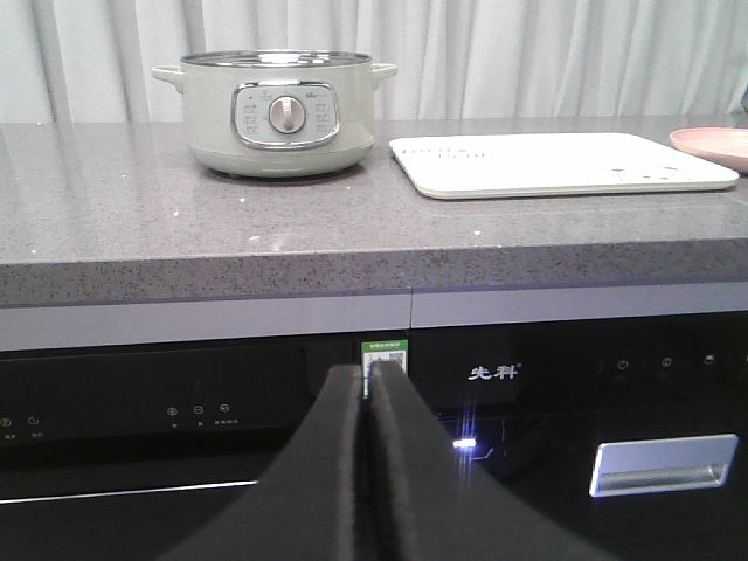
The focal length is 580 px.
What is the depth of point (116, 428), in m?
0.555
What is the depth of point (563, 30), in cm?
106.9
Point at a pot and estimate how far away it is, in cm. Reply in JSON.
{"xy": [269, 113], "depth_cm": 63.0}
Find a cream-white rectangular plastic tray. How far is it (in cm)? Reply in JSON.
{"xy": [469, 168], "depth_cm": 75.2}
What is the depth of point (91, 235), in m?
0.534
